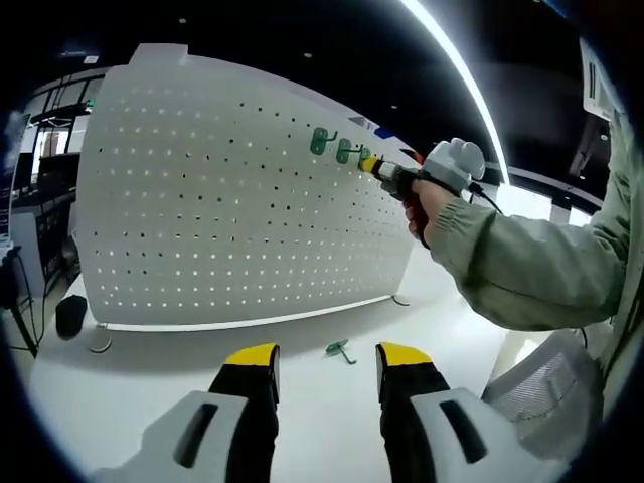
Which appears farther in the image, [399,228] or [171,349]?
[399,228]

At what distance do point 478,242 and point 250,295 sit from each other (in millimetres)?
321

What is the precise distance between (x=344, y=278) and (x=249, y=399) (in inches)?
15.03

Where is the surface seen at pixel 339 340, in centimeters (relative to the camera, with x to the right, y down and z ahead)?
(2.5, 16.9, 35.3)

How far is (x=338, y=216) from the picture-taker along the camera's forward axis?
370 mm

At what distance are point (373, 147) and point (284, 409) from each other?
0.43m

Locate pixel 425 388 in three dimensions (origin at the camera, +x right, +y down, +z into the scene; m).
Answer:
(0.038, 0.055, 0.061)

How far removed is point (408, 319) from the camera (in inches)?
18.70

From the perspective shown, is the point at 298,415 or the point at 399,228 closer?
the point at 298,415

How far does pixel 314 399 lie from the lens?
0.710ft

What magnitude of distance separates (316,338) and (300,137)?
32.5 cm

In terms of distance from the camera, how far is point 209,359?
0.23 metres

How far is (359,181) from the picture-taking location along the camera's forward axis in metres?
0.37

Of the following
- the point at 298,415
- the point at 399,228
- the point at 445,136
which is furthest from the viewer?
the point at 445,136

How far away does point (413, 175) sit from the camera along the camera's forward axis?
0.26 metres

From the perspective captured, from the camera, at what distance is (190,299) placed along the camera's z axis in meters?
0.26

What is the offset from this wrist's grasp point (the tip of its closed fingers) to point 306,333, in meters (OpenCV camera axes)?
(-0.031, 0.104, 0.228)

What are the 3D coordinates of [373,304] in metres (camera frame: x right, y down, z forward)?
(0.123, 0.150, 0.523)

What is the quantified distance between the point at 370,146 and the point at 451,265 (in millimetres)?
257

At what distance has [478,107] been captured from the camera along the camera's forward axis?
1673 millimetres

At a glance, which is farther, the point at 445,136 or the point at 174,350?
the point at 445,136

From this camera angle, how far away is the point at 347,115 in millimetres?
3056

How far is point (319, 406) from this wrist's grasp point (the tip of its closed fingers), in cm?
16.9

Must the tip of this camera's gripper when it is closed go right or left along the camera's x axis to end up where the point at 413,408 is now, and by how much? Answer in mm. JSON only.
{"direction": "right", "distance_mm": 31}

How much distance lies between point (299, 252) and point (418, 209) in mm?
194

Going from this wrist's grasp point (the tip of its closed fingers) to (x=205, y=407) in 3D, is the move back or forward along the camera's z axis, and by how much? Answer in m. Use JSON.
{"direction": "back", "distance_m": 0.077}

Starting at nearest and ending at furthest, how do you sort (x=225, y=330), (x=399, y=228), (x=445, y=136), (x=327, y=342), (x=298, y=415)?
(x=298, y=415) → (x=225, y=330) → (x=327, y=342) → (x=399, y=228) → (x=445, y=136)
